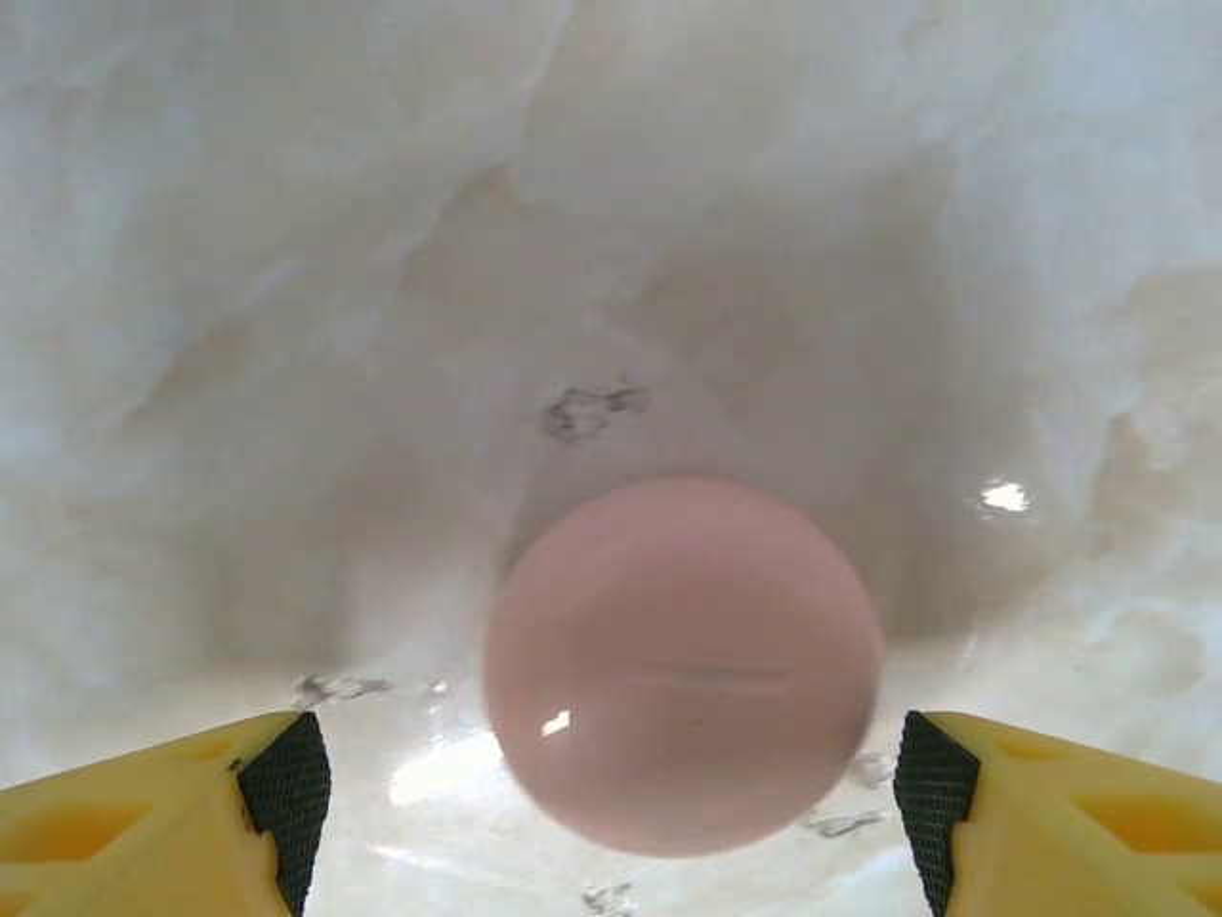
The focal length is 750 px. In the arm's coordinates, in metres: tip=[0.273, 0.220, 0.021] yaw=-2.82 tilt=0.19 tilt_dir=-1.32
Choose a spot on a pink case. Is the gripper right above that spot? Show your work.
Pink case: pixel (682, 658)
Where the gripper would land: (615, 734)
Gap right in the picture ≈ 0.009 m
Gap up in the picture ≈ 0.011 m
Picture right, in the arm's axes = (cos(yaw), sin(yaw)) = (cos(-2.82), sin(-2.82)) = (-0.949, -0.316)
Picture up, in the arm's axes = (-sin(yaw), cos(yaw)) = (0.316, -0.949)
Move = gap right × picture right + gap up × picture up = 0.009 × (-0.949, -0.316) + 0.011 × (0.316, -0.949) = (-0.005, -0.013) m
Target = tip + move = (0.273, 0.220) + (-0.005, -0.013) = (0.268, 0.207) m
Length of the move = √((-0.005)² + (-0.013)²) = 0.014 m
Lined up (within 0.02 m)? 0.014 < 0.02, so yes
